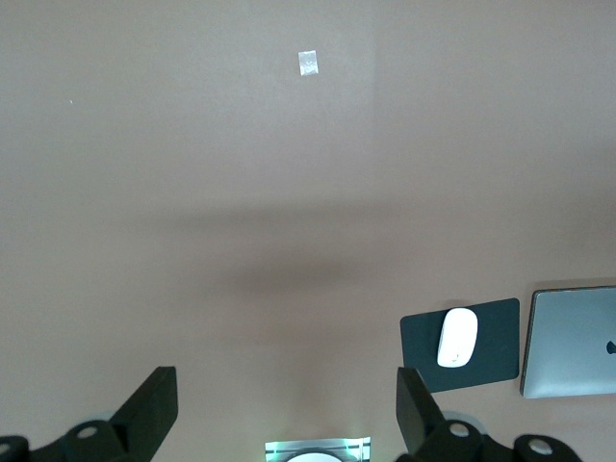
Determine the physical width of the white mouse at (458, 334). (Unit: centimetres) 6.0 centimetres.
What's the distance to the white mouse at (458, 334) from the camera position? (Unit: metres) 0.621 metres.
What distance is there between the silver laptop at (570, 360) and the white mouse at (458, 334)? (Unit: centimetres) 22.6 centimetres.
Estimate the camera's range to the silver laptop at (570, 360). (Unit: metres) 0.658 metres.
